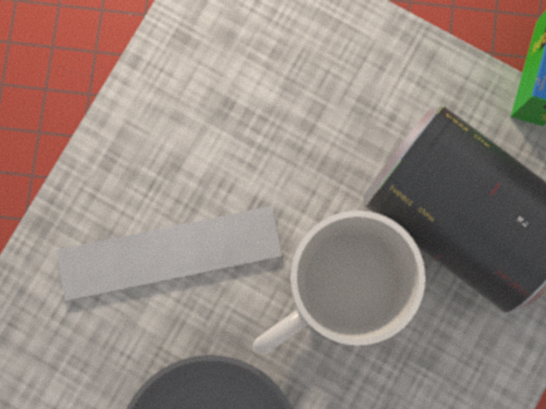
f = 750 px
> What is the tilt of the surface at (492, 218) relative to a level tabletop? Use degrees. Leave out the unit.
10
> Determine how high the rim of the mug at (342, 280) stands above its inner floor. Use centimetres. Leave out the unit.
6
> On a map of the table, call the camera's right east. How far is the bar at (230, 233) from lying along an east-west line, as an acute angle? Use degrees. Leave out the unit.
11
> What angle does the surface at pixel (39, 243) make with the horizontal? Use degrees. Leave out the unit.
0
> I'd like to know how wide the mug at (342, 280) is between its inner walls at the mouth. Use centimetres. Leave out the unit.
7
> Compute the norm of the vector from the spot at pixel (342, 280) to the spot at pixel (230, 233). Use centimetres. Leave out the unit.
8
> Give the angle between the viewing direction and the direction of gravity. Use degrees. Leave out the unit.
8
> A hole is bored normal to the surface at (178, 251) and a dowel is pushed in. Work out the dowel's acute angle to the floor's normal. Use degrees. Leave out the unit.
0
